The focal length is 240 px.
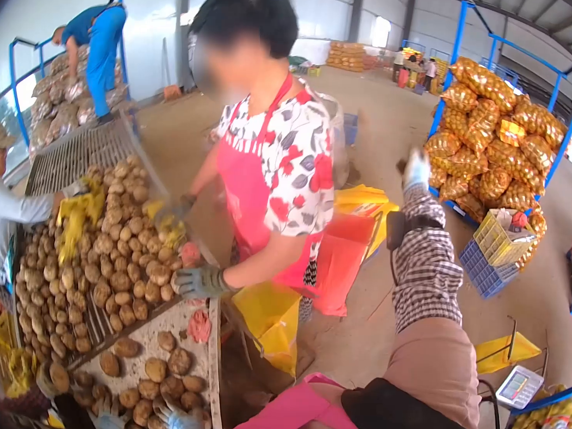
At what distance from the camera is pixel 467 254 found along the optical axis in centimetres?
180.1

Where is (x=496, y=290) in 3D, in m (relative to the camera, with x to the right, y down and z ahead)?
(1.838, 0.682, 1.408)

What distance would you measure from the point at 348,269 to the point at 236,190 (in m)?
0.817

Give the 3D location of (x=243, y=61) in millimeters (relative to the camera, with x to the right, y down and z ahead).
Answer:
(-89, -296, 390)

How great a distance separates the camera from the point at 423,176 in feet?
1.498

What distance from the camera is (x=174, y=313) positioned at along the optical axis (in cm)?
65.5

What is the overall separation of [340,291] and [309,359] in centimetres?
46.4

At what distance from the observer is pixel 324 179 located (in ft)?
1.603

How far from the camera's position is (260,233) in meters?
0.622

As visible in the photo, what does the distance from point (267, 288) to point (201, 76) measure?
78.9 centimetres

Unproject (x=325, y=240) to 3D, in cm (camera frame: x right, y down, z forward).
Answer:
(17.4, 11.7, 105.4)

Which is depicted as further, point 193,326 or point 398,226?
point 193,326

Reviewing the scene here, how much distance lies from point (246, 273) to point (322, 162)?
351 millimetres

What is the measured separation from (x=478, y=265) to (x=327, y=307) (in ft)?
5.139

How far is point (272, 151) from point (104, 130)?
189.4 cm

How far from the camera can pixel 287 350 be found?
1016 mm

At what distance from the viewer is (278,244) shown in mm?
530

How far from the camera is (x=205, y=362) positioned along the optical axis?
0.567m

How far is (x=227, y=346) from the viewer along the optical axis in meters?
1.225
